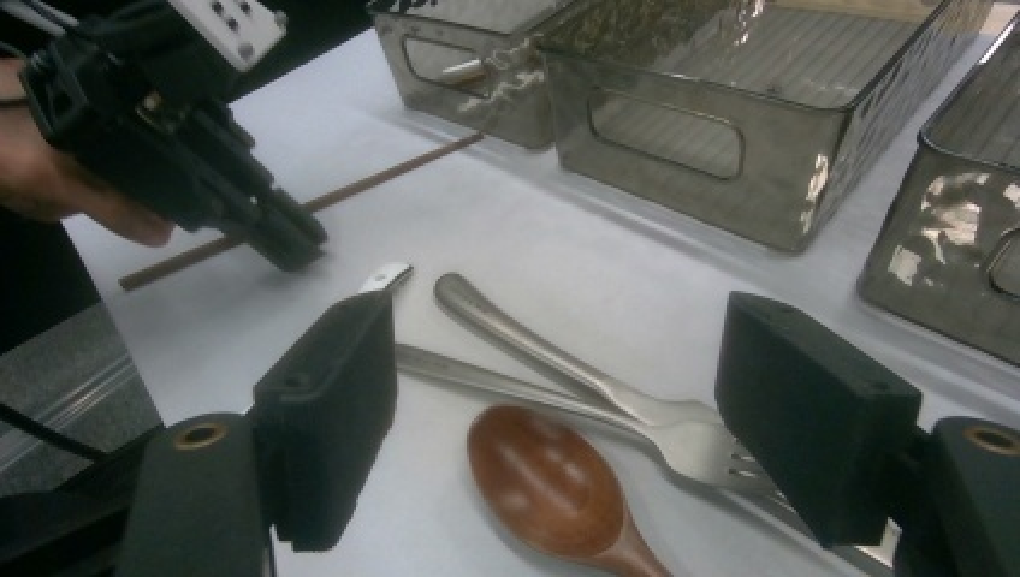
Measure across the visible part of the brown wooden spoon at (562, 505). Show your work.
Actual span: about 3.7 cm
Endpoints: (526, 542), (604, 464)
Apparent span = sqrt((604 - 526)^2 + (542 - 464)^2) = 110 px
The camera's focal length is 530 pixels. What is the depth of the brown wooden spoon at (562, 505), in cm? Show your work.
Distance = focal length * actual span / apparent span = 530 * 3.7 / 110 = 17.8 cm
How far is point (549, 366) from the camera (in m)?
0.230
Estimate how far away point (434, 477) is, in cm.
20.6
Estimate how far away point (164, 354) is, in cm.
28.2
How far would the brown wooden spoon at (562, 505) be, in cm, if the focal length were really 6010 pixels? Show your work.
Distance = focal length * actual span / apparent span = 6010 * 3.7 / 110 = 202.2 cm
